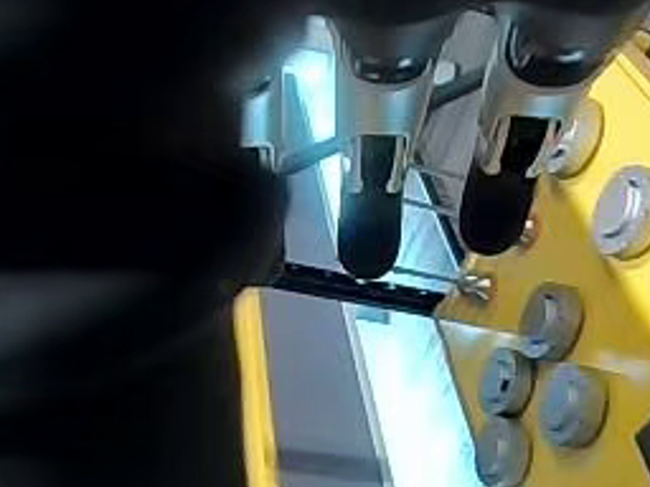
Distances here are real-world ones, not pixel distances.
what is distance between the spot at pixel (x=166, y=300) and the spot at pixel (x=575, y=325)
The distance from the spot at pixel (x=166, y=300) to the spot at pixel (x=575, y=325) is 842 millimetres.

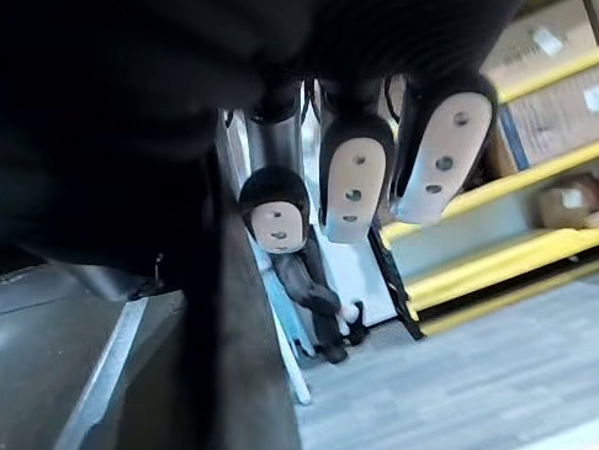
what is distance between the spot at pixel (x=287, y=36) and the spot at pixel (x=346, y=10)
The distance from the spot at pixel (x=287, y=36) to the spot at pixel (x=346, y=10) is 11 millimetres.

